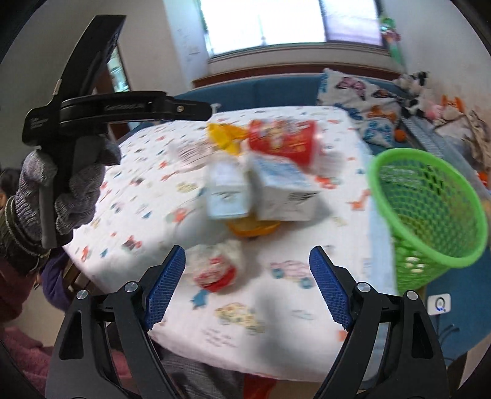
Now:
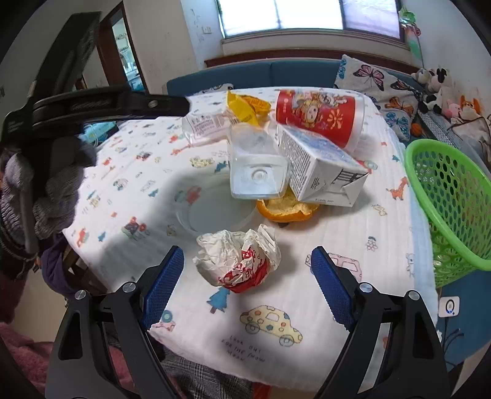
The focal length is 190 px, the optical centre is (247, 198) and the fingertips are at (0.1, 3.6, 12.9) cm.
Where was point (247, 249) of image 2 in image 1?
[215, 257]
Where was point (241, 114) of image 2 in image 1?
[220, 141]
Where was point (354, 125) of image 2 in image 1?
[315, 147]
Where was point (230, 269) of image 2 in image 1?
[203, 272]
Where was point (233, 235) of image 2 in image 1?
[207, 247]
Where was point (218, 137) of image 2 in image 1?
[202, 163]
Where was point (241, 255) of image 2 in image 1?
[210, 261]
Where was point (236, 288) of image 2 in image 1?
[210, 287]
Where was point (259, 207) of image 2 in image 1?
[230, 224]
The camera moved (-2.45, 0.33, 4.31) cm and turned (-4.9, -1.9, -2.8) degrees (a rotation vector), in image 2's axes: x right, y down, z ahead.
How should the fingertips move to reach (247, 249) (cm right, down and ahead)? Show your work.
Same point in image 1: (215, 257)
Lens distortion: too large to triangulate
Depth by eye ≈ 12.0 cm
Right of the camera = (x − centre x) × depth / focal length = (247 − 247) × 12.0 / 190 = 0.0 cm
Down from the camera = (y − centre y) × depth / focal length = (249 − 198) × 12.0 / 190 = 3.2 cm
Offset = (right, down, depth) − fingertips = (0.0, 3.2, 12.0) − (0.1, 3.6, 12.9) = (-0.1, -0.4, -0.9) cm
Would closing now pinch that exact spot? yes
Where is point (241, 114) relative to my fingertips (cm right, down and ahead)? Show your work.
Same point in image 1: (220, 141)
Lens distortion: small
Without the rotation = (220, 141) rotated by (4.9, 1.9, 2.8) degrees = (229, 122)
Parallax in x = 229 − 241 = -12 px
Pixels from centre = 229 − 247 = -18 px
Depth = (focal length × move right − pixels from centre × move ahead) / parallax = (190 × (-2.45) − (-18) × 4.31) / (-12) = (-465.5 − (-77.58)) / (-12) = -387.92 / (-12) = 32.3 cm
Right of the camera ≈ -1.1 cm
Down from the camera ≈ -15.4 cm
Offset = (right, down, depth) − fingertips = (-1.1, -15.4, 32.3) − (0.1, 3.6, 12.9) = (-1.2, -19.0, 19.4) cm
Would closing now pinch that exact spot? no
